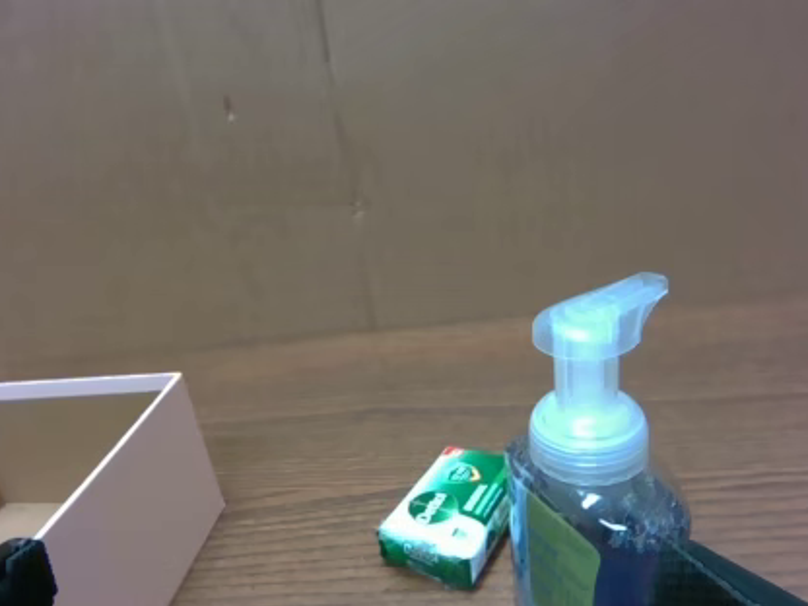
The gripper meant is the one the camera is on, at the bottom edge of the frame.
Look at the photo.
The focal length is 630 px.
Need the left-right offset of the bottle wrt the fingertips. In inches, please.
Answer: right: 3.5 inches
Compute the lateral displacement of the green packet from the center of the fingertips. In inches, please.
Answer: right: 2.1 inches
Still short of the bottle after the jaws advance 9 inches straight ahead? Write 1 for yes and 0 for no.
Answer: 0
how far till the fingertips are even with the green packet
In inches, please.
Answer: approx. 7.5 inches
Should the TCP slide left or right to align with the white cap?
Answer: right
